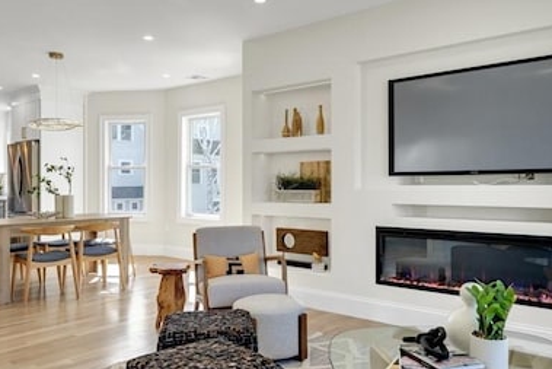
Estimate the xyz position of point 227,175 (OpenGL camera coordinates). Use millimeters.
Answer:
(-699, 130, -7383)

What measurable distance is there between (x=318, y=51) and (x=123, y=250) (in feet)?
10.9

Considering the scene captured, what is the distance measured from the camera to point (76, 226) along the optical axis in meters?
5.59

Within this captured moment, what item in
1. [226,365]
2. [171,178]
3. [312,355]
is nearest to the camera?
[226,365]

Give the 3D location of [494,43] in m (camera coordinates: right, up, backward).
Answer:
(1.65, 1.07, -3.90)

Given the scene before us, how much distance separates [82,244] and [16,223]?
685 mm

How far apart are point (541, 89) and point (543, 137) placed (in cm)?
34

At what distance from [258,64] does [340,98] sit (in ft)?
3.67

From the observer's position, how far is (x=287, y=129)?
5220 mm

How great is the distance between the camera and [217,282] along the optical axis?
389cm

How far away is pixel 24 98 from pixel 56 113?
0.74m

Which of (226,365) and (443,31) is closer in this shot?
(226,365)

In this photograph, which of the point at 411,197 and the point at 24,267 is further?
the point at 24,267

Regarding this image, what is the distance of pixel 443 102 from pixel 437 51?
434 millimetres

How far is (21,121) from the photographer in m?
8.35

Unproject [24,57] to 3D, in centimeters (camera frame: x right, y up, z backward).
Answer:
(-304, 153, -606)

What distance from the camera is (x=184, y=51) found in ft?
19.1

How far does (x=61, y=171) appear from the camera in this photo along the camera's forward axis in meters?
7.98

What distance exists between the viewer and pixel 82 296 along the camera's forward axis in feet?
17.6

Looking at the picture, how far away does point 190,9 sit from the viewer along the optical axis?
4.42 m

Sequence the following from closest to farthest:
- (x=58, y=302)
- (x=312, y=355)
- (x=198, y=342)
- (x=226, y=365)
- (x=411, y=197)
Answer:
(x=226, y=365), (x=198, y=342), (x=312, y=355), (x=411, y=197), (x=58, y=302)

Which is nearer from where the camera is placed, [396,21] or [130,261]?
[396,21]

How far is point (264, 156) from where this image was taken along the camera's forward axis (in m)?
5.42
